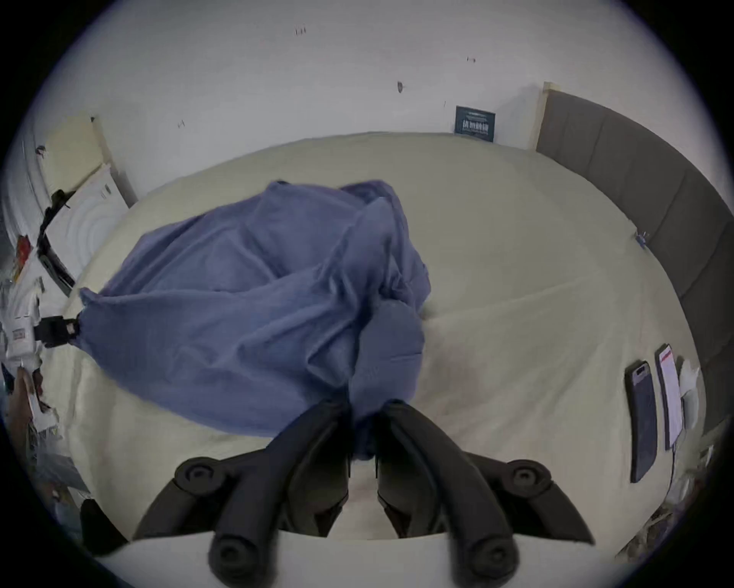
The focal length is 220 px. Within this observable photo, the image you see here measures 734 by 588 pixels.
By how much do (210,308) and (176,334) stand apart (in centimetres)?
5.7

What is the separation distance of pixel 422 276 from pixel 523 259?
0.146m

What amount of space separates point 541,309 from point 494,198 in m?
0.218

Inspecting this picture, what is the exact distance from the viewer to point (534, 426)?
0.118 meters

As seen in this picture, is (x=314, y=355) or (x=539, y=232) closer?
(x=314, y=355)

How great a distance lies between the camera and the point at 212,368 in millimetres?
159

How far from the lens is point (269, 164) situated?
0.499m

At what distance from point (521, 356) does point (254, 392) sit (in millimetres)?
227

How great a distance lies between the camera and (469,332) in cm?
17.2

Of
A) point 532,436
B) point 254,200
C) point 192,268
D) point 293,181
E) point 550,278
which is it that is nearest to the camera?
point 532,436

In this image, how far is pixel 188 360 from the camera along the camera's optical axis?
6.39 inches

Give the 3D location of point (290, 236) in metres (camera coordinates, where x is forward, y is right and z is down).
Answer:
(0.224, -0.085, -0.064)

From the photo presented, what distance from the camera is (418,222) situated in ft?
0.870

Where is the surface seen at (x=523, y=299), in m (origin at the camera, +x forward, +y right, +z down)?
(0.185, 0.160, 0.005)

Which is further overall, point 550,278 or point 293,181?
point 293,181

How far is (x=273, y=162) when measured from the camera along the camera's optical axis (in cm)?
51.0

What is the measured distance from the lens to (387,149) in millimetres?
486

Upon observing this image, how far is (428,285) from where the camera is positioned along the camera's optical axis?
0.632 ft

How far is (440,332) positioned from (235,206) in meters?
0.339

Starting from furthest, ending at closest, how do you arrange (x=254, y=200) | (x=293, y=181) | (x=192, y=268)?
(x=293, y=181), (x=254, y=200), (x=192, y=268)

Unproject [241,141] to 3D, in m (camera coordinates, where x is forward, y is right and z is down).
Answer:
(0.679, -0.539, -0.655)

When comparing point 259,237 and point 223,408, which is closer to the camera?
point 223,408

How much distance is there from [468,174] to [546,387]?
0.397 m
